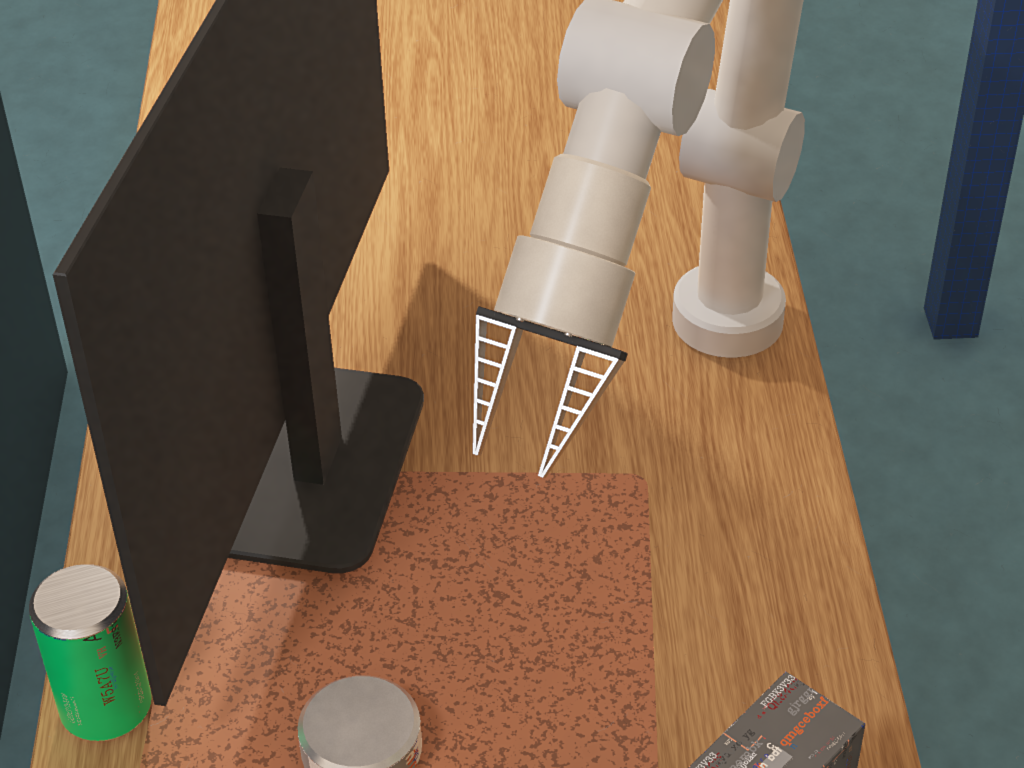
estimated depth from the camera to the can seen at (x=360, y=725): 1.30 m
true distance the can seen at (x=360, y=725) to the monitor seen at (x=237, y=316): 0.30 m
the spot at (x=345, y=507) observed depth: 1.49 m
